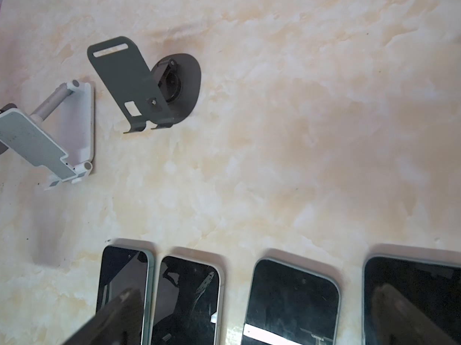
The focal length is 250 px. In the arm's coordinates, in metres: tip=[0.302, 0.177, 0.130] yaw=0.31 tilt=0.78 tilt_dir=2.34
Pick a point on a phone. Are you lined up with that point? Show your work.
Phone: pixel (293, 301)
Spot straight below the gripper: (313, 256)
Offset right in the image ≈ -0.015 m
Offset up in the image ≈ -0.031 m
Image right, in the arm's axes = (cos(yaw), sin(yaw)) = (cos(0.31), sin(0.31)) = (0.952, 0.305)
Image up, in the arm's axes = (-sin(yaw), cos(yaw)) = (-0.305, 0.952)
Move = offset right * image right + offset up * image up = -0.015 * (0.952, 0.305) + (-0.031) * (-0.305, 0.952) = (-0.005, -0.034) m
New position = tip + move = (0.302, 0.177) + (-0.005, -0.034) = (0.297, 0.143) m
Distance to move = sqrt((-0.005)^2 + (-0.034)^2) = 0.034 m
Lined up (within 0.02 m)? 0.034 >= 0.02, so no
